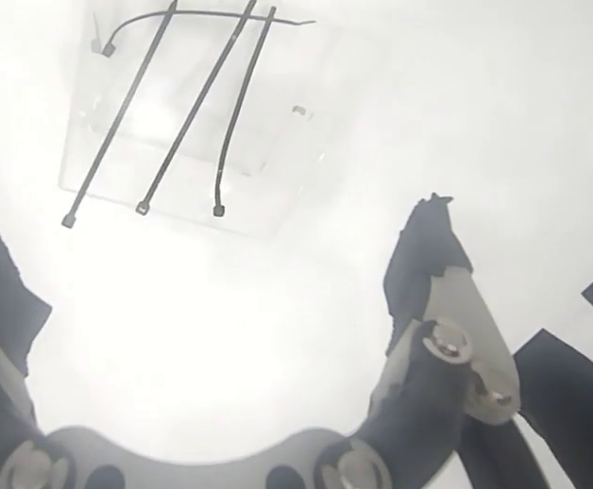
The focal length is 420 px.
* **point (307, 78) observed depth:** 18.0 centimetres
* **camera-to-point (234, 107) distance:** 18.4 centimetres
* **which nearer point (104, 345) or point (265, 262):** Point (265, 262)
* **lens-to-point (61, 413) distance:** 36.8 centimetres
* **nearest pick (point (38, 173), point (357, 358)):** Point (38, 173)
